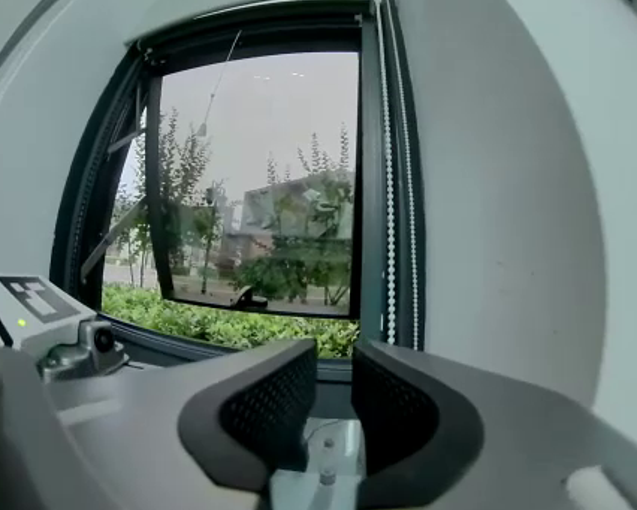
Prompt: Point (x=287, y=201) and the green hedge at (x=217, y=323): distance, in centimeters? (Use "null" if it's out of view.)
Response: 54.3 cm

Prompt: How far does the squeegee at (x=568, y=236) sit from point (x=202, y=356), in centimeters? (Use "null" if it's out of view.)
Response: null

